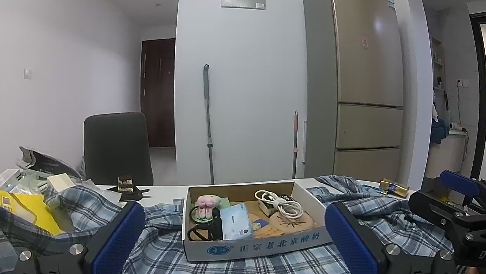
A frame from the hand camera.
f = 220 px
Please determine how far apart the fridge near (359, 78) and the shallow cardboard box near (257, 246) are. 108.1 centimeters
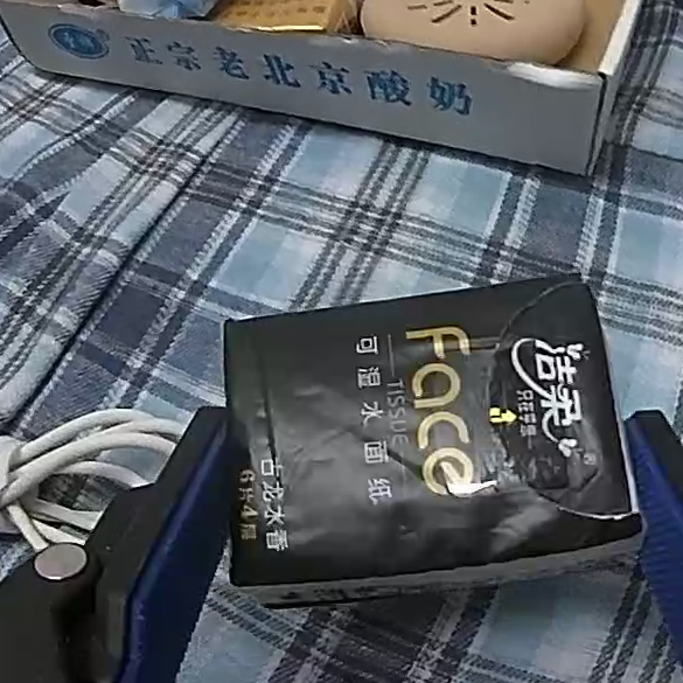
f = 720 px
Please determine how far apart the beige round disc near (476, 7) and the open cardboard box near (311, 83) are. 6.8 centimeters
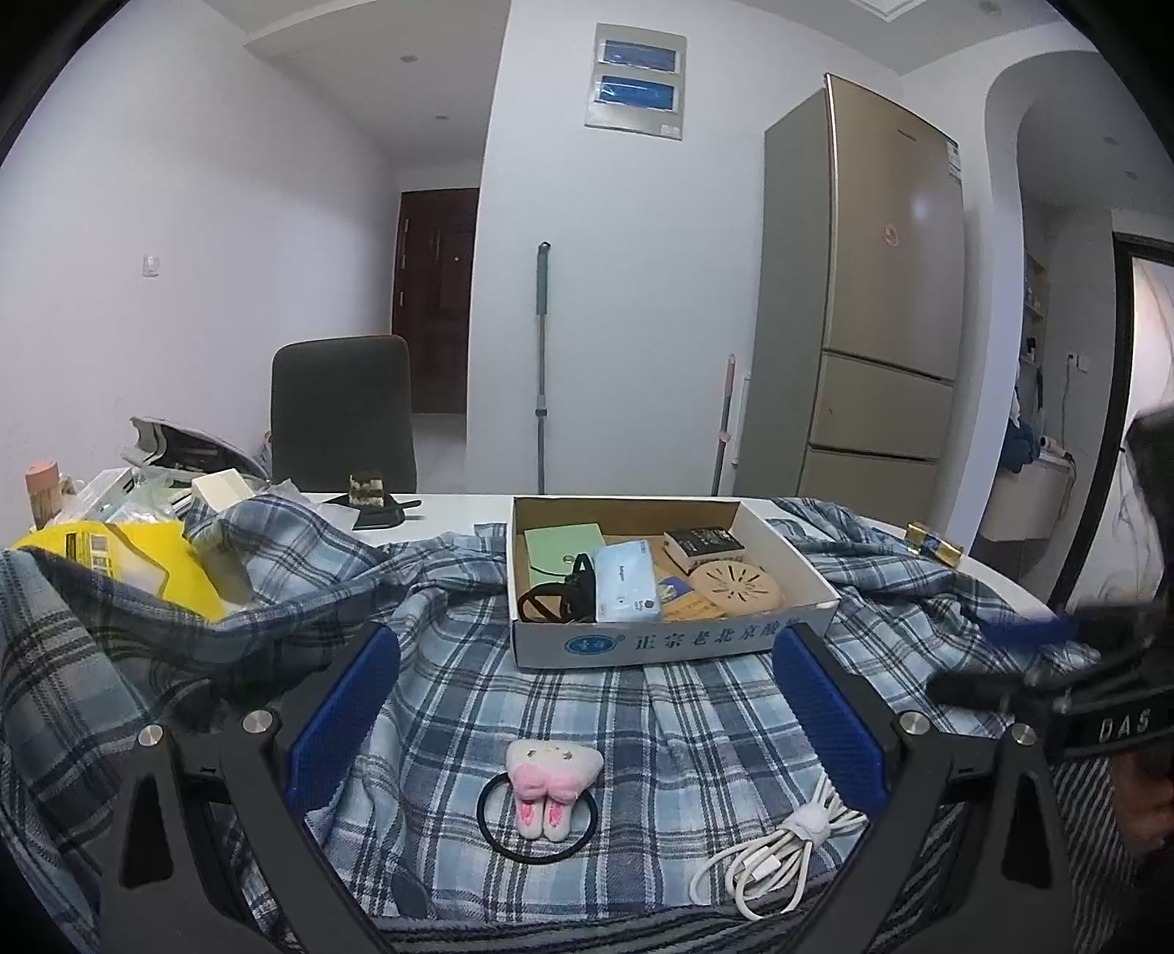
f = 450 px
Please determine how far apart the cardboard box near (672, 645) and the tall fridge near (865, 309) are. 106.6 centimeters
